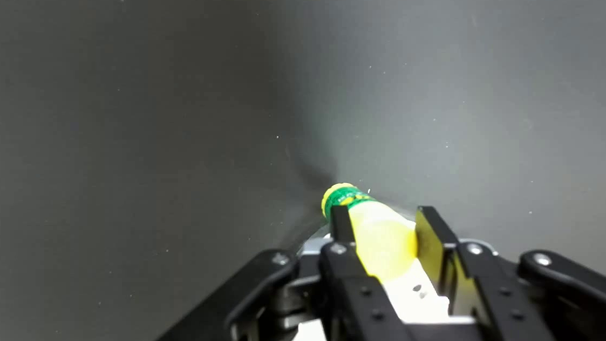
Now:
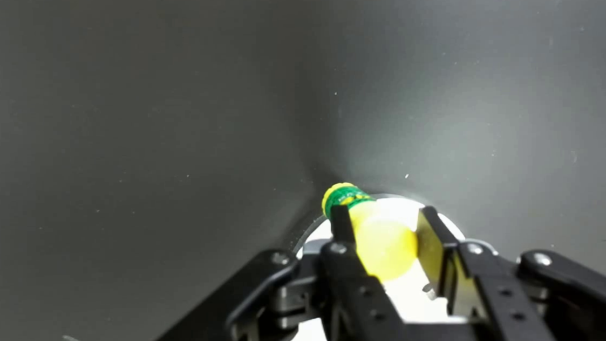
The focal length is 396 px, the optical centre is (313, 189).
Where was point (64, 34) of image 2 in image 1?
[14, 160]
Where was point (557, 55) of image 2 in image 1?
[484, 32]
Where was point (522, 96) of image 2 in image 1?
[460, 82]
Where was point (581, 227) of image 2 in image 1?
[554, 187]
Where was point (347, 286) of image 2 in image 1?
on the gripper
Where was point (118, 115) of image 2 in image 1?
[87, 216]
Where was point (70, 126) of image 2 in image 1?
[49, 238]
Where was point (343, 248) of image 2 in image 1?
on the gripper
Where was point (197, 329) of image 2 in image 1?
on the gripper
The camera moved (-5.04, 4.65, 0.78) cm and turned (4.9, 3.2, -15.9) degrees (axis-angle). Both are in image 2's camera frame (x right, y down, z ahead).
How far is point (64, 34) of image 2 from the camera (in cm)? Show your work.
In image 1: (14, 160)
Lens distortion: small
Corrected for the turn = (14, 160) rotated by (-4.9, -3.2, 15.9) degrees = (-3, 106)
Disparity in y = 106 − 34 = 72 px
Pixels from centre = 106 − 189 = -83 px
Depth = (focal length × move down − pixels from centre × move ahead) ÷ disparity = (396 × 4.65 − (-83) × 0.78) ÷ 72 = (1841.4 − (-64.74)) ÷ 72 = 1906.14 ÷ 72 = 26.5 cm
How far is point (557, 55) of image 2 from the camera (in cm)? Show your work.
In image 1: (484, 32)
Lens distortion: small
Corrected for the turn = (484, 32) rotated by (-4.9, -3.2, 15.9) degrees = (485, 120)
Disparity in x = 485 − 557 = -72 px
Pixels from centre = 485 − 313 = 172 px
Depth = (focal length × move right − pixels from centre × move ahead) ÷ disparity = (396 × (-5.04) − 172 × 0.78) ÷ (-72) = (-1995.84 − 134.16) ÷ (-72) = -2130 ÷ (-72) = 29.6 cm
